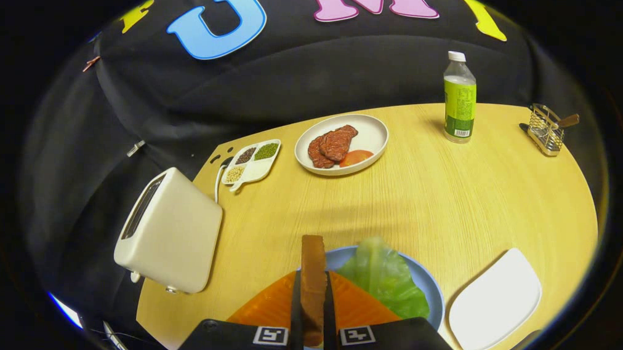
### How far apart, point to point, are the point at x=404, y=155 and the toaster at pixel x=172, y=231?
Roughly 17.3 inches.

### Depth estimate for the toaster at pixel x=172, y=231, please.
Roughly 9.9 inches.

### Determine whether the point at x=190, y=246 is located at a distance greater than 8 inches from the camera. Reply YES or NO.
YES.

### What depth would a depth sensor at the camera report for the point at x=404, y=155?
Roughly 14.3 inches.

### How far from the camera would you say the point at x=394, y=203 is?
Roughly 11.5 inches.

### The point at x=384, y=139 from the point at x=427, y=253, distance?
Roughly 10.8 inches.

